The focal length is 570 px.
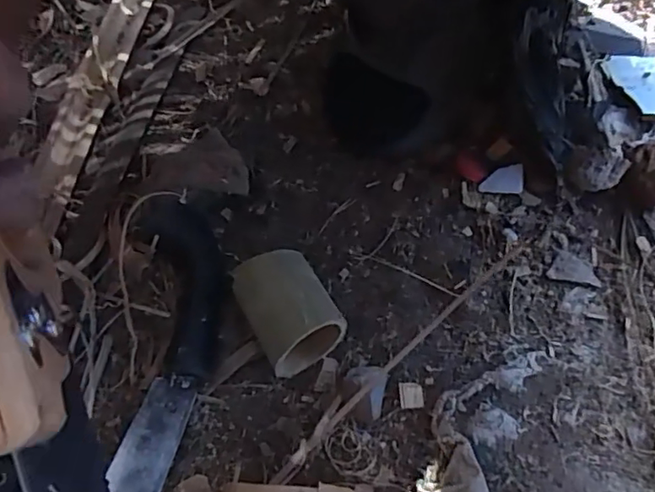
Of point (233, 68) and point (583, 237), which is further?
point (233, 68)

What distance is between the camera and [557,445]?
392mm

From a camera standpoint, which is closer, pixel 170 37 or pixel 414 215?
pixel 414 215

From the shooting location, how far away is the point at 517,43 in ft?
1.549

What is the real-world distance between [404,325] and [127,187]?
0.259 m

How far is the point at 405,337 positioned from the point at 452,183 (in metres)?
0.149

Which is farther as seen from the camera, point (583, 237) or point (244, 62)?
point (244, 62)

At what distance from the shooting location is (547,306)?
45.4cm

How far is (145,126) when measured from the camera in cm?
52.1

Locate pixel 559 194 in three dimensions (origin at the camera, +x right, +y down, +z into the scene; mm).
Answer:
(197, -44, 499)

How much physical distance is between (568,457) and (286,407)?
193 millimetres

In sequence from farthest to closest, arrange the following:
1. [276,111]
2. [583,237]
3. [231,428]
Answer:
[276,111], [583,237], [231,428]

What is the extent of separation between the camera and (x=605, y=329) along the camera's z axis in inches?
17.51

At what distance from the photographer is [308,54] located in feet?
1.967

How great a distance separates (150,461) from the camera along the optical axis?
37.7cm

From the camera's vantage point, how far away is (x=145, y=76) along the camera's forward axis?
56.7 cm

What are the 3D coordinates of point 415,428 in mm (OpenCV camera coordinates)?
(62, 129, 408)

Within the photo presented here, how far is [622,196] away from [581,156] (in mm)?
53

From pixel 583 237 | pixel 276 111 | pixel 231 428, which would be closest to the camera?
pixel 231 428

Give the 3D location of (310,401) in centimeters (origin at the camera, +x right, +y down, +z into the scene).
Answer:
(-1.3, 11.2, 41.2)

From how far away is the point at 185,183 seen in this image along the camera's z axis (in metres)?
0.458

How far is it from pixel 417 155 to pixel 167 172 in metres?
0.222

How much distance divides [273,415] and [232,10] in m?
0.439
